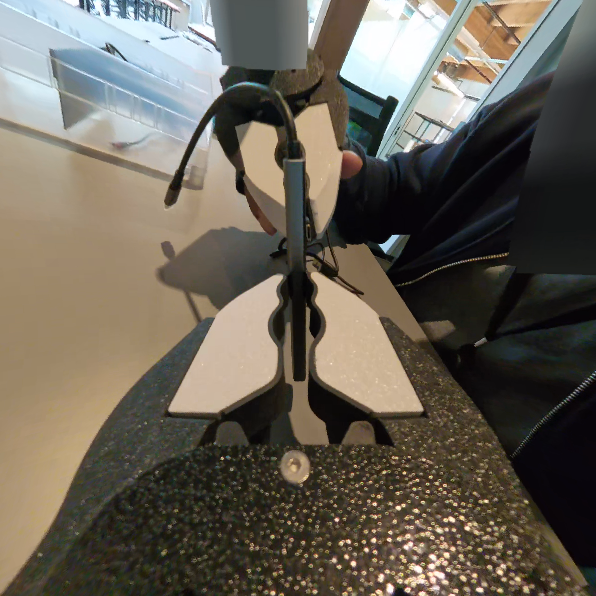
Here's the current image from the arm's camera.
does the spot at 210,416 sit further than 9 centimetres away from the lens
no
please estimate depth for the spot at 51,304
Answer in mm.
Estimated at 160 millimetres.
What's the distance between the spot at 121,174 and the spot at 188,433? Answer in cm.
I'd say 34.7 centimetres.
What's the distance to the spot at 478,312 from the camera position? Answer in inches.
Close to 11.6 inches.
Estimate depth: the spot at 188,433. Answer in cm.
Roughly 5.8 centimetres from the viewpoint.
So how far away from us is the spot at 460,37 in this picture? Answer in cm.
That's 353.4 centimetres.
